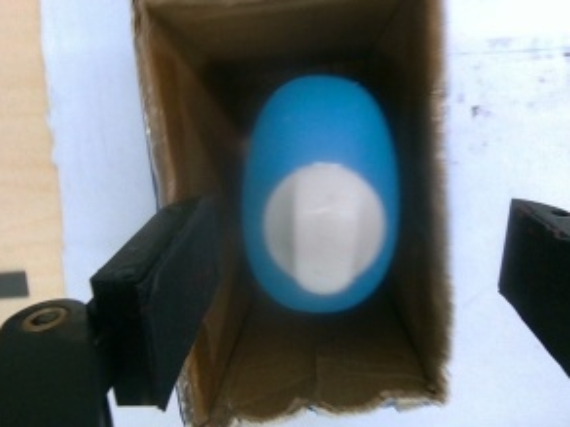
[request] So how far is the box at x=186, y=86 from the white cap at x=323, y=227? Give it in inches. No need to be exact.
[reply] 4
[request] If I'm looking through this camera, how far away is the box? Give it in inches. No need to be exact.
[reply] 7
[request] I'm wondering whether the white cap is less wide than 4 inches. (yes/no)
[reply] yes
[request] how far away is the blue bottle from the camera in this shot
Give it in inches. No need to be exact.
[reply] 6
